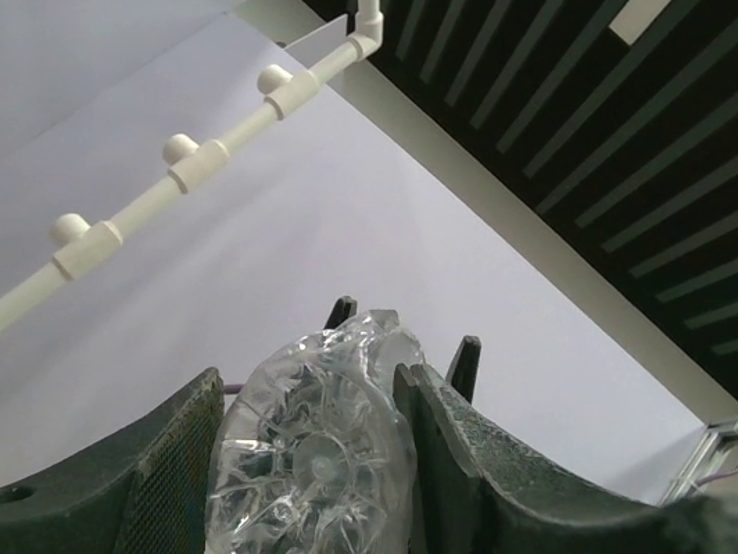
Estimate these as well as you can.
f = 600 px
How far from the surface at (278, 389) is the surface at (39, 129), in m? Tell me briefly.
The surface at (278, 389) lies at a distance from the surface at (39, 129) of about 0.924m.
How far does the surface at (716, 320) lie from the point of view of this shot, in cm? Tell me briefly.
Relative to the camera, the surface at (716, 320) sits at a depth of 220.1cm.
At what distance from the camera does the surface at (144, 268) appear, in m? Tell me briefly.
The surface at (144, 268) lies at roughly 0.846m from the camera.
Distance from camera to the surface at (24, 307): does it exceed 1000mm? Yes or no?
no
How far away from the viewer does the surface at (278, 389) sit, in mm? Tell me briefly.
From where the picture was taken, the surface at (278, 389) is about 136mm away.
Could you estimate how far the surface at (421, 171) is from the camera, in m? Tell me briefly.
The surface at (421, 171) has a depth from the camera of 0.957m.
